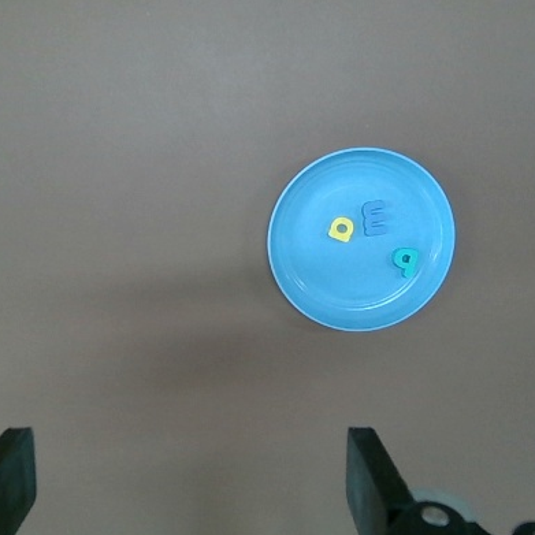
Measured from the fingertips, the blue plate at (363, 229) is 444 millimeters away.
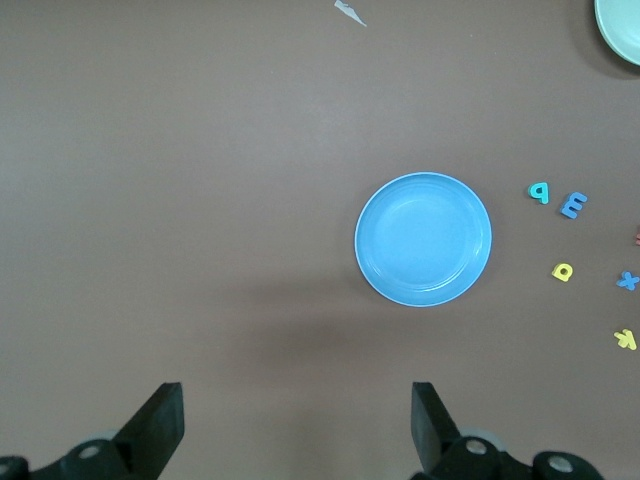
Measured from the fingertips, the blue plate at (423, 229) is 447 millimeters away.
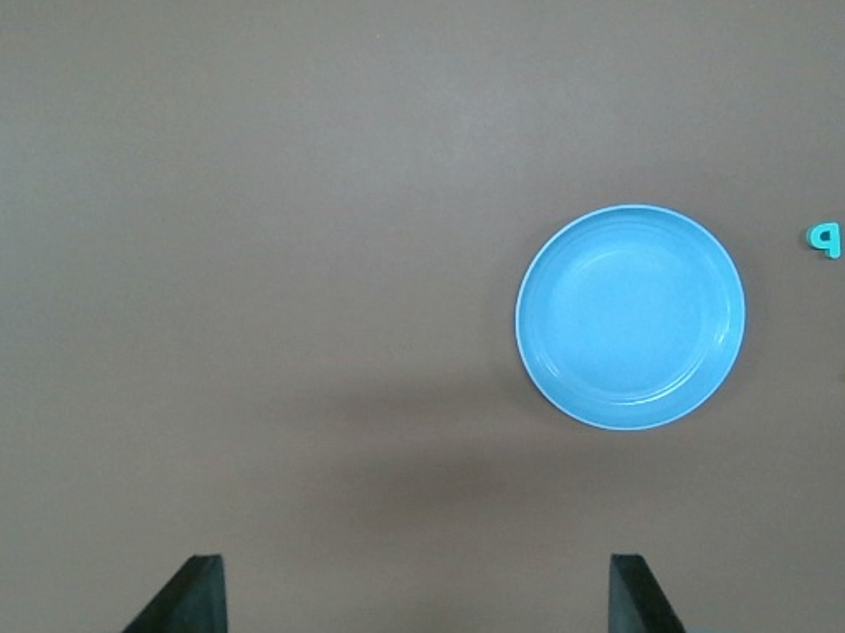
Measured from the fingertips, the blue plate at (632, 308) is 448 millimeters away.
